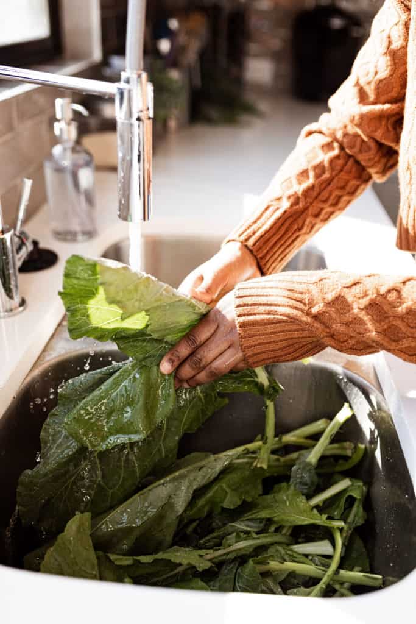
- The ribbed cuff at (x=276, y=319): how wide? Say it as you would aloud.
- Nine centimetres
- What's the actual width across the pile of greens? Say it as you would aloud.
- Thirty-seven centimetres
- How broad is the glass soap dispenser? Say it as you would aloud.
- Seven centimetres
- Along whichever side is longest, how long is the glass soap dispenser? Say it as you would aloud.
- Twenty centimetres
